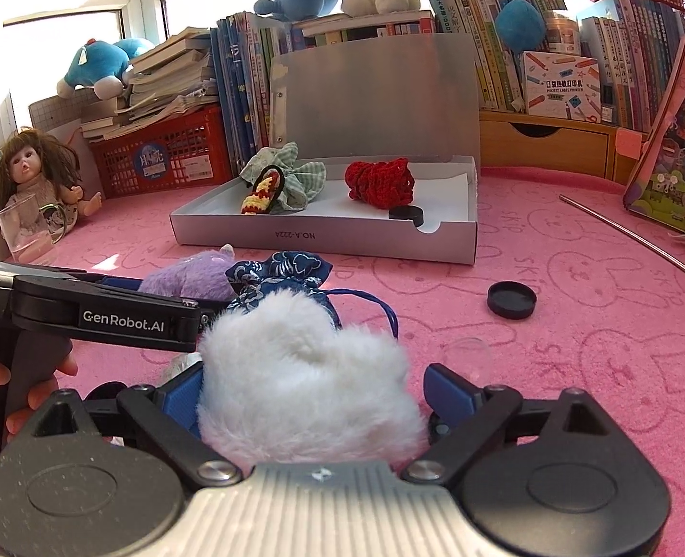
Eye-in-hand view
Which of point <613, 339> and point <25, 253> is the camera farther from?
I'd go with point <25, 253>.
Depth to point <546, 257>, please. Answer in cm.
I'd estimate 25.8 cm.
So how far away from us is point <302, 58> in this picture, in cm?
Around 47.4 cm.
